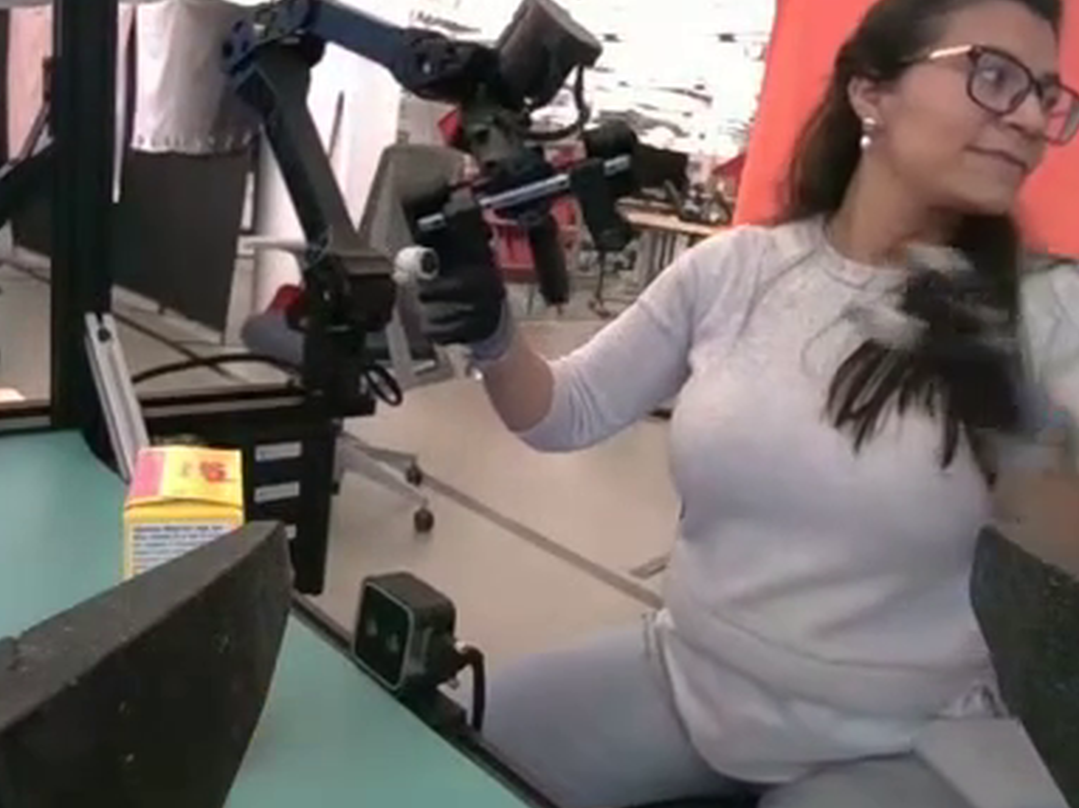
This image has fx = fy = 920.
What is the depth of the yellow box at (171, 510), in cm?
32.7
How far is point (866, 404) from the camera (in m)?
0.627
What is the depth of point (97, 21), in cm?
68.4
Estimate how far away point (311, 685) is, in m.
0.451
